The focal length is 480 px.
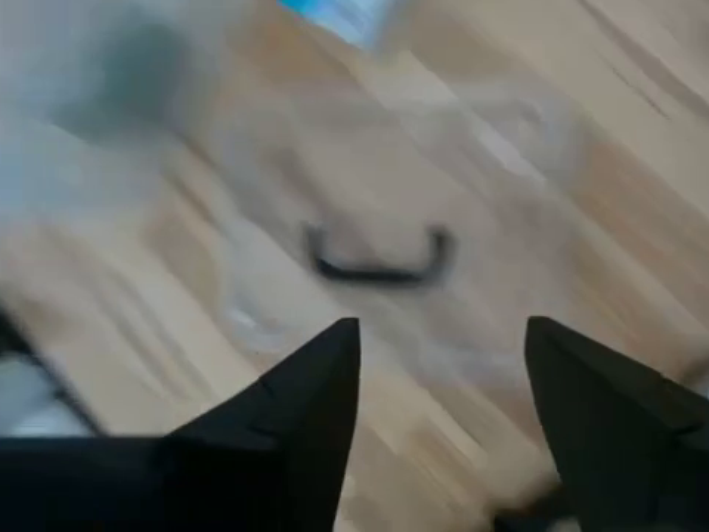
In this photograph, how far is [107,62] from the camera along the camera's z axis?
0.42m

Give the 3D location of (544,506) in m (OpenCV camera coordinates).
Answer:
(0.129, 0.163, 0.315)

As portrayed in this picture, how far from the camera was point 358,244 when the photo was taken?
1.153 feet

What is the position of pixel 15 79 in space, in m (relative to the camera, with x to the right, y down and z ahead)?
(-0.312, -0.173, 0.472)

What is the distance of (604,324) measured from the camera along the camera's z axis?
28.9 cm

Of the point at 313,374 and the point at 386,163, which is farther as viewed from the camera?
the point at 386,163

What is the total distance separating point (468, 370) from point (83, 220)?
1.217 ft

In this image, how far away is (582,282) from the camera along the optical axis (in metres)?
0.29

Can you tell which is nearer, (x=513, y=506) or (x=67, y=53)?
(x=513, y=506)

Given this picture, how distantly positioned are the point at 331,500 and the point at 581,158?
267 mm

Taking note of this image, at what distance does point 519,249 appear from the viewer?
304mm

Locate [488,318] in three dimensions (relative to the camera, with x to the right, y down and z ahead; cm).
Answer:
(9.0, 3.5, 31.9)

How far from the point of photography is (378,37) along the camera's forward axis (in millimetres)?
323

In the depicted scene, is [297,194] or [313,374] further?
[297,194]

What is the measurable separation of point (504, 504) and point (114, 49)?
18.61 inches

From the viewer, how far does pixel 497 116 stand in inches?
11.75

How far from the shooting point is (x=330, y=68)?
340 mm

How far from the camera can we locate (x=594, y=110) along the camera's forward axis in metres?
0.28

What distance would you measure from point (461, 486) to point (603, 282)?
17.9 centimetres

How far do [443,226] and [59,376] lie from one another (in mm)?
425

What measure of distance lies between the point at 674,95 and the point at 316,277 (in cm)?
26.0

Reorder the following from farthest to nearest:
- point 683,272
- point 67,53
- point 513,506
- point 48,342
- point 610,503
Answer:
1. point 48,342
2. point 67,53
3. point 513,506
4. point 683,272
5. point 610,503

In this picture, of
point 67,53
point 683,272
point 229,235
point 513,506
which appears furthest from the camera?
point 67,53
